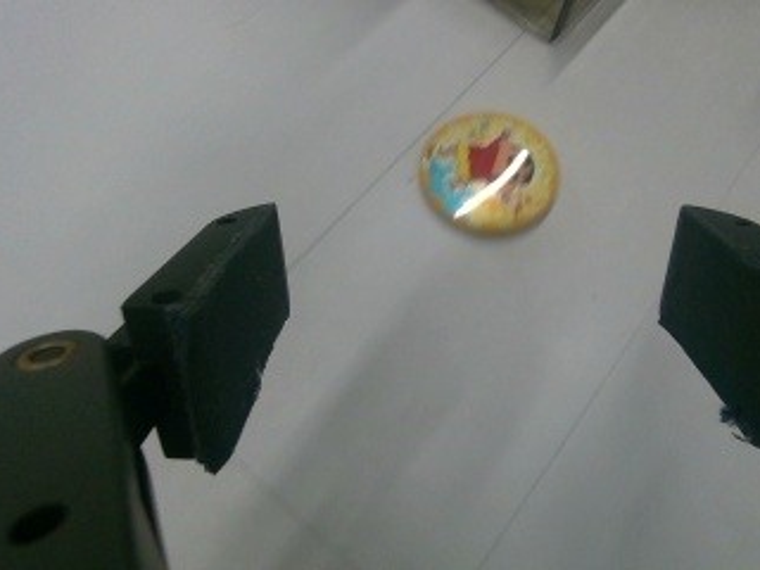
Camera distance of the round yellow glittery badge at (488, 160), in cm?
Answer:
I'd estimate 16.2 cm.
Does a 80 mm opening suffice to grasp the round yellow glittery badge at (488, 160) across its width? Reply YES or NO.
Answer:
YES
